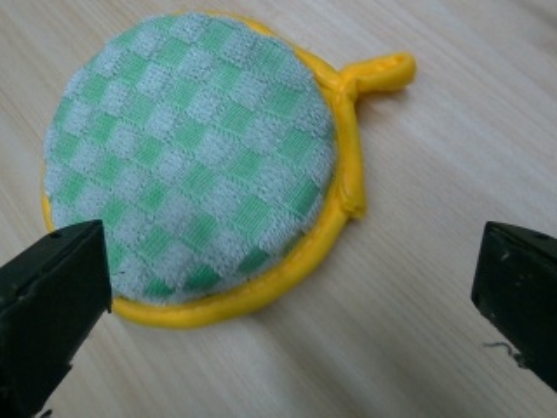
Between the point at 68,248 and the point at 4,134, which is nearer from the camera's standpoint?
the point at 68,248

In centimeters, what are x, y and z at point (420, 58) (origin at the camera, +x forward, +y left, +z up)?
(14.7, -5.4, 5.7)

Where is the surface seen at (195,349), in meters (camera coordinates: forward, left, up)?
(0.141, 0.031, -0.053)

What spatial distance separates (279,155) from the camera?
4.79 inches

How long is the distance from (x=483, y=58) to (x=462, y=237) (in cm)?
6.7

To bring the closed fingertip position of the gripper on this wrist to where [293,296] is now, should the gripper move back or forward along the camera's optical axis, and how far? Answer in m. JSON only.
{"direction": "forward", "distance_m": 0.025}

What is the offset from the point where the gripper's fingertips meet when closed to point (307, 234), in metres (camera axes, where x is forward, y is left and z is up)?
(0.012, -0.007, -0.002)

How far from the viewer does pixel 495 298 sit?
83 mm

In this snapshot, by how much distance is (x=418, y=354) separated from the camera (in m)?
0.128

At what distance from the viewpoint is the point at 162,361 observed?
14.2cm

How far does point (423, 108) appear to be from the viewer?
0.143 metres

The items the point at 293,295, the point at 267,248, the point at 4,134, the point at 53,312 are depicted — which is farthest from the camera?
the point at 4,134

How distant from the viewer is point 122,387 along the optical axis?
0.468ft

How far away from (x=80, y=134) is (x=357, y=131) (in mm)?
101

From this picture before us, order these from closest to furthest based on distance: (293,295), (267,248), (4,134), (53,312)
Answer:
(53,312), (267,248), (293,295), (4,134)

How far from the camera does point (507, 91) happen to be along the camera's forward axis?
139 mm

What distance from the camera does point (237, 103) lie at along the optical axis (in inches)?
4.96

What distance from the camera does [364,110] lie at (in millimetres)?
147

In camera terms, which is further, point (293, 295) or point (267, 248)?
point (293, 295)

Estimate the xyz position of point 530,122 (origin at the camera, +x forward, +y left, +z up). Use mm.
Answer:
(135, -87, 30)

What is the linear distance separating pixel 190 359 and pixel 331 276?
0.061 m

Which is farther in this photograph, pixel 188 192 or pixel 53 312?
pixel 188 192

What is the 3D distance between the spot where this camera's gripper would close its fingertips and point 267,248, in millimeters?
10

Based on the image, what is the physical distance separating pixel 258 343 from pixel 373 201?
0.218 feet

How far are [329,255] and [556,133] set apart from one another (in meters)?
0.087

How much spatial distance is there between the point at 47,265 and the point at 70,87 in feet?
0.332

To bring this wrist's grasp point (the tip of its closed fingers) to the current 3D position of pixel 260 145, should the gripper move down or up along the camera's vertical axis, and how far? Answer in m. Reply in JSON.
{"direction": "up", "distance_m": 0.027}
